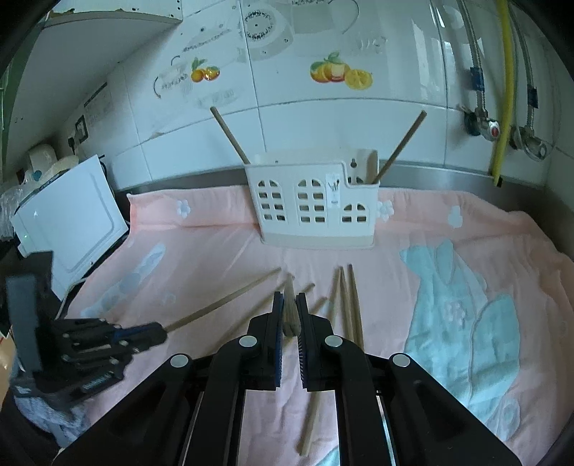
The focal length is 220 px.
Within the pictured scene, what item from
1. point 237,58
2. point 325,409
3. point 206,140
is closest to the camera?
point 325,409

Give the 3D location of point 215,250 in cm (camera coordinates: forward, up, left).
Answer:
(38.9, -1.1, 13.1)

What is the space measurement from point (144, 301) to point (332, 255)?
318mm

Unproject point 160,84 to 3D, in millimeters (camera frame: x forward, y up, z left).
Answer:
(322, 341, 270)

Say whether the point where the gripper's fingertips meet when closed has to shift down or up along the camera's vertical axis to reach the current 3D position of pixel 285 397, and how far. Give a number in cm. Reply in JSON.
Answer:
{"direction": "down", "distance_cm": 11.2}

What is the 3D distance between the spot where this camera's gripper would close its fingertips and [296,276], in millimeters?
184

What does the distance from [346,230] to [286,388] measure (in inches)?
9.23

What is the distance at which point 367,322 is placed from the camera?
0.764 ft

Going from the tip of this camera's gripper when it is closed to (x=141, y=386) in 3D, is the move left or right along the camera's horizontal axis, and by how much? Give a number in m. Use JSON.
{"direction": "left", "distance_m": 0.049}

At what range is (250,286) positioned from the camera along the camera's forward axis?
1.007ft

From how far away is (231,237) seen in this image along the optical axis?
0.413 metres

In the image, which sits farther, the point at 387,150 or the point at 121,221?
the point at 121,221

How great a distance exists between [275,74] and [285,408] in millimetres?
458

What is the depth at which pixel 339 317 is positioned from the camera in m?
0.246

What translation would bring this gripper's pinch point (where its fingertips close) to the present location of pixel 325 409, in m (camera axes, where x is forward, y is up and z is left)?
(0.032, -0.118, -0.035)

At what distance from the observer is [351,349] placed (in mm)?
74

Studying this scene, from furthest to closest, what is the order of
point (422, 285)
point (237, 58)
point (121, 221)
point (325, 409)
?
point (121, 221) → point (237, 58) → point (422, 285) → point (325, 409)

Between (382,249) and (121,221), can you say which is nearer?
(382,249)

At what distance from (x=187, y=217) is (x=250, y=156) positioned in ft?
0.671

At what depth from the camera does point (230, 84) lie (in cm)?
31.4

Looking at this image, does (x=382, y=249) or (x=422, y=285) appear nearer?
(x=422, y=285)

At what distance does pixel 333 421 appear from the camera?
15.0 centimetres

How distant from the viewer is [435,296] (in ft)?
0.784

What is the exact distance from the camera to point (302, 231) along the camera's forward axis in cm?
34.5

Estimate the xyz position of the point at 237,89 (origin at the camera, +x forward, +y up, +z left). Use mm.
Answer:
(318, 278, 89)

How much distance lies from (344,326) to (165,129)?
0.509 m

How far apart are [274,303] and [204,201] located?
38.7 centimetres
